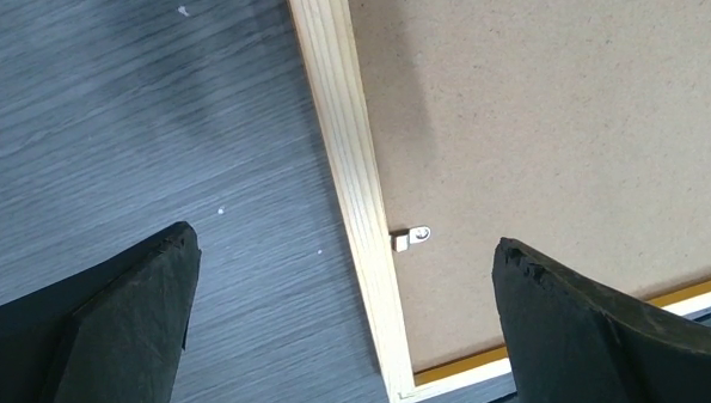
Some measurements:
Is the spot at pixel x=663, y=317 less than 18 centimetres from the camera?
Yes

Which is the far one, the spot at pixel x=328, y=138 or the clip near x=411, y=238?
The clip near x=411, y=238

need distance the clip near x=411, y=238 to the spot at pixel x=613, y=141
Use cm. No need to be exact. Write numbers in words.
Nine centimetres

From where this photo was taken, how far away is the spot at pixel x=630, y=4 (cm)? No need to be exact. Write numbers in words.
Seventeen centimetres

From where the camera is, is the spot at pixel x=613, y=141 the more distant one compared to the spot at pixel x=463, y=398?
No

